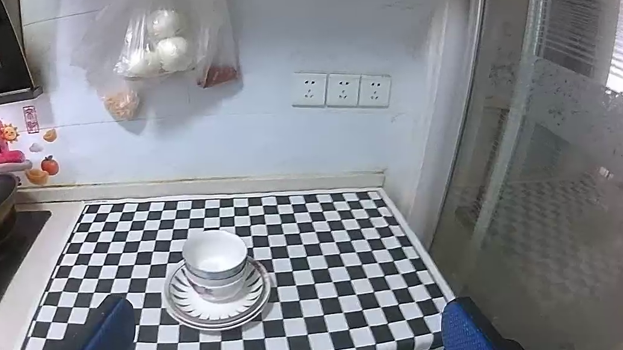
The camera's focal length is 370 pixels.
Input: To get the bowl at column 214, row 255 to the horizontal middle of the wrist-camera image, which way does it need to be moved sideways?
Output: right
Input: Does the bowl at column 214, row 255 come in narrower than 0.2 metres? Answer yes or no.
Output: yes
